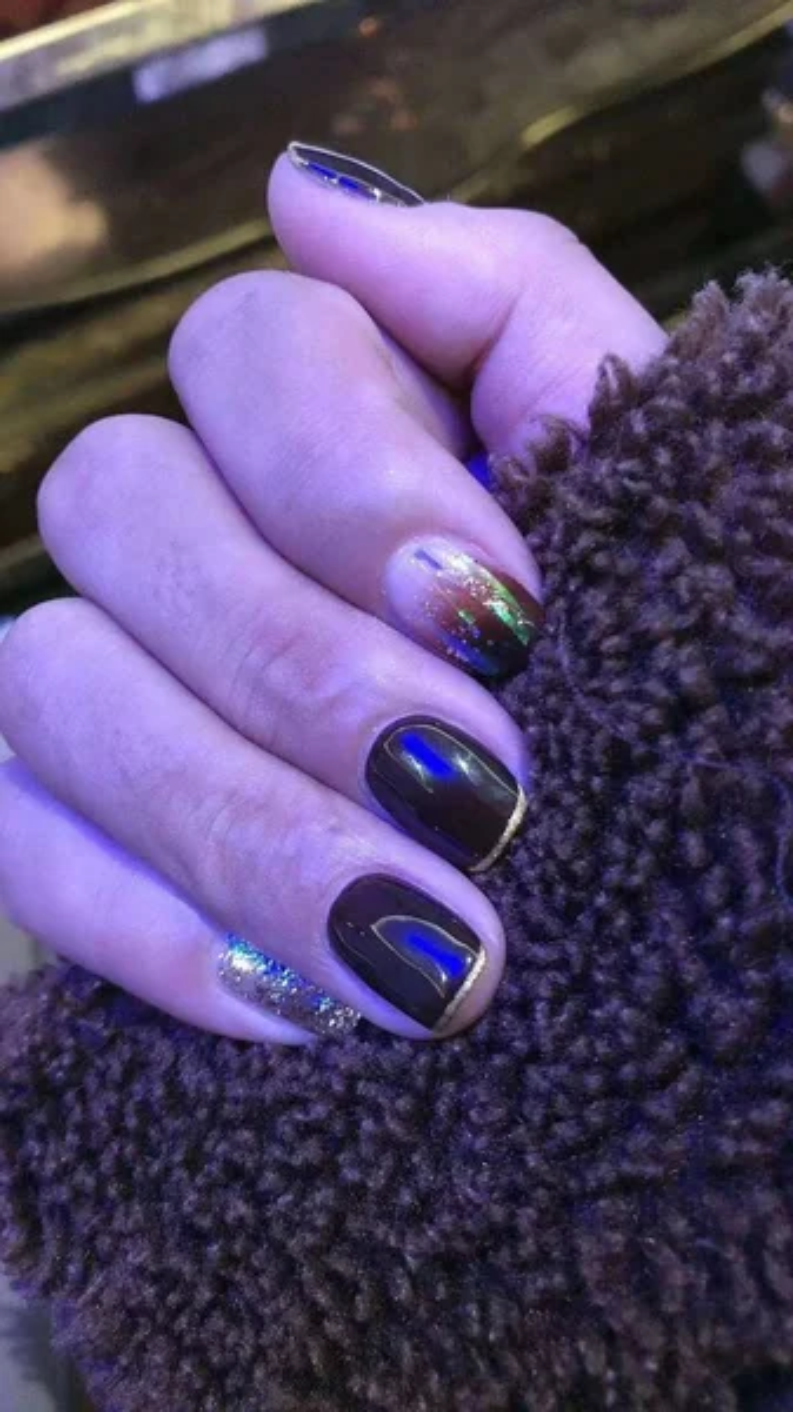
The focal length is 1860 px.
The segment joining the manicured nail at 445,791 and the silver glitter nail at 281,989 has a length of 2 centimetres.
